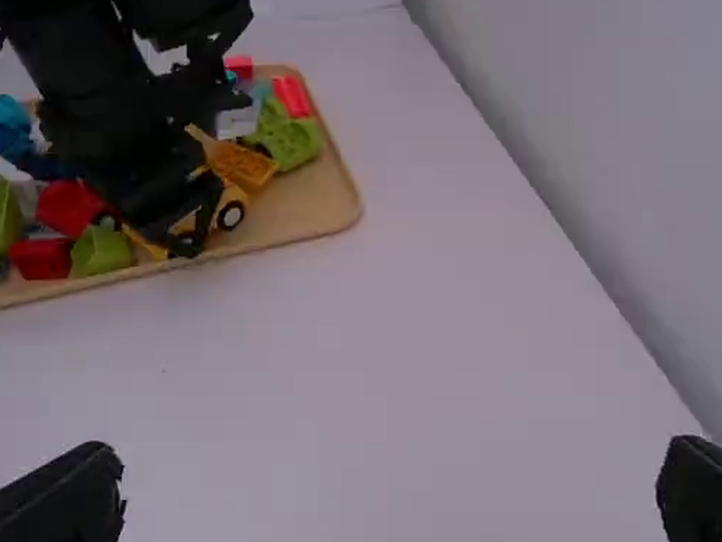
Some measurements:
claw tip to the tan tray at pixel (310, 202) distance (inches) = 17
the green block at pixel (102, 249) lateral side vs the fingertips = left
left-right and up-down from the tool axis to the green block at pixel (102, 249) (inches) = 9 left, then 4 down
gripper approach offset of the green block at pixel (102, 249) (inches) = 13
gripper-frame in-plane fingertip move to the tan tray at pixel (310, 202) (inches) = 3 left, then 4 down
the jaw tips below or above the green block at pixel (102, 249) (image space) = below
